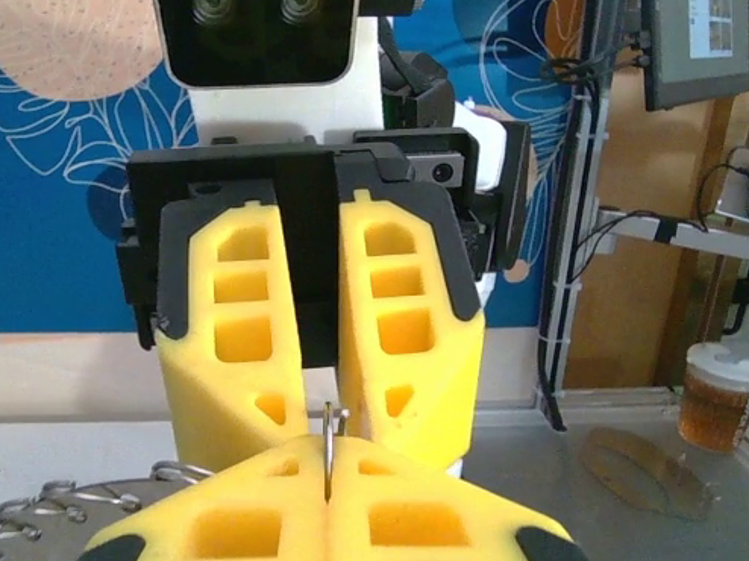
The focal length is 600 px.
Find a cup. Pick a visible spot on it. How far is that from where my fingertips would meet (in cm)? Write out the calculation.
Where the fingertips would meet: pixel (330, 468), depth: about 9.4 cm
Cup: pixel (725, 376), depth: about 74.5 cm
Forward = object depth - fingertip depth = 74.5 - 9.4 = 65.1 cm
Right of the fingertips: about 50.9 cm
Down from the fingertips: about 13.0 cm
Straight-line distance = sqrt(forward^2 + right^2 + down^2) = sqrt(65.1^2 + 50.9^2 + 13.0^2) = 83.7 cm
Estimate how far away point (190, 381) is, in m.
0.10
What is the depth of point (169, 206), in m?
0.14
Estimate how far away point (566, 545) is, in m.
0.06
